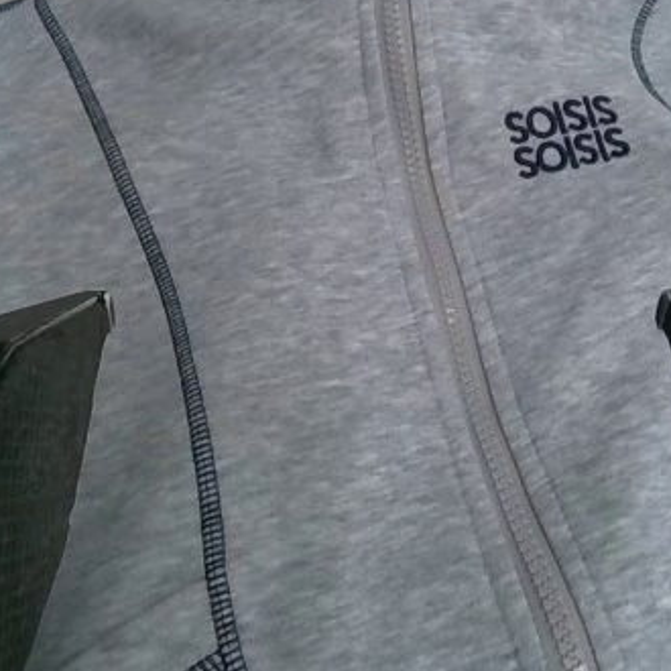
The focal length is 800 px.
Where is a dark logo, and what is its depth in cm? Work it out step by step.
Position in the image: (568, 139)
Edge pixels: (513, 145), (616, 124)
Span in pixels = sqrt((616 - 513)**2 + (145 - 124)**2) = 105 px
Real span ~ 4.0 cm
Depth = focal length * real span / span in pixels = 800 * 4.0 / 105 = 30.5 cm
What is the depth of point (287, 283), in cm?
25.3
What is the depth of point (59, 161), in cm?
28.3
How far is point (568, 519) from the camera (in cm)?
21.6
